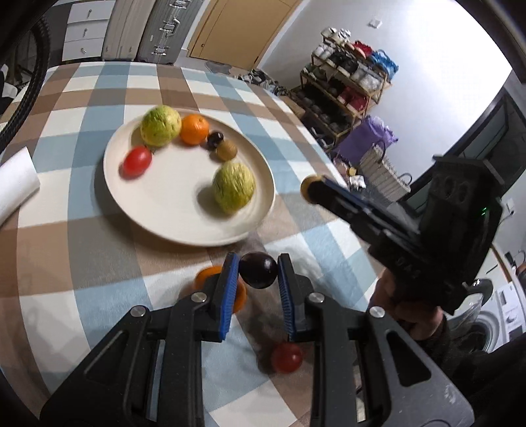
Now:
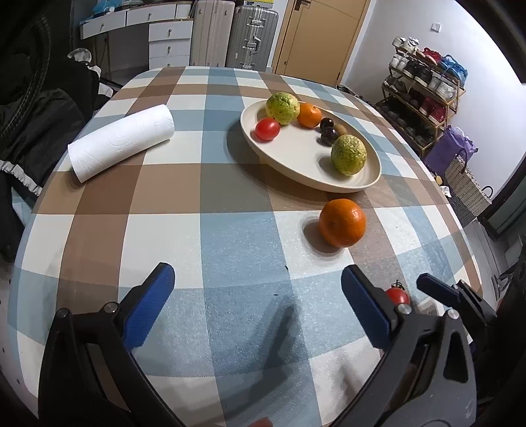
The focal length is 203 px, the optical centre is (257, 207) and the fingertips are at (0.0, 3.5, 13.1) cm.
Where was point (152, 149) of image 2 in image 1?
[24, 205]
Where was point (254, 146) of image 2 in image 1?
[114, 191]
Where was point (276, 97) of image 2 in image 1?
[151, 116]
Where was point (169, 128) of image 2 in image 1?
[33, 180]
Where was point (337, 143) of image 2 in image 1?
[218, 175]
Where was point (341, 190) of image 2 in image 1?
[216, 244]
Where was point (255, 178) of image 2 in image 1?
[122, 233]
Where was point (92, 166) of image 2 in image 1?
out of view
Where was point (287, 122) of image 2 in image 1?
[165, 143]
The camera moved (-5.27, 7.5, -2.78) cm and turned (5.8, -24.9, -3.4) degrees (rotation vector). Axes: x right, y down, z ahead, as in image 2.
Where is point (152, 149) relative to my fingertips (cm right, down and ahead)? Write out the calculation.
In image 1: (24, 205)
Lens distortion: noticeable, but triangulation still works here
Corrected for the turn = (24, 205) rotated by (-5.8, 24.9, 3.4) degrees = (166, 216)
Parallax in y = 216 - 149 = 67 px
Pixels from centre = 216 - 207 = 9 px
Depth = (focal length × move down - pixels from centre × move ahead) / parallax = (203 × 7.5 - 9 × (-2.78)) / 67 = (1522.5 - (-25.02)) / 67 = 1547.52 / 67 = 23.1 cm
Right of the camera ≈ -13.7 cm
Down from the camera ≈ -7.5 cm
From the fingertips = (right, down, depth) - fingertips = (-13.7, -7.5, 23.1) - (0.0, 3.5, 13.1) = (-13.7, -11.0, 10.0) cm
Between the fingers? no
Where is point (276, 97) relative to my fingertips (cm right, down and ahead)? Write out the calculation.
In image 1: (151, 116)
Lens distortion: noticeable, but triangulation still works here
Corrected for the turn = (151, 116) rotated by (-5.8, 24.9, 3.4) degrees = (253, 145)
Parallax in y = 145 - 97 = 48 px
Pixels from centre = 145 - 207 = -62 px
Depth = (focal length × move down - pixels from centre × move ahead) / parallax = (203 × 7.5 - (-62) × (-2.78)) / 48 = (1522.5 - 172.36) / 48 = 1350.14 / 48 = 28.1 cm
Right of the camera ≈ 2.9 cm
Down from the camera ≈ -17.0 cm
From the fingertips = (right, down, depth) - fingertips = (2.9, -17.0, 28.1) - (0.0, 3.5, 13.1) = (2.9, -20.5, 15.0) cm
Between the fingers? no
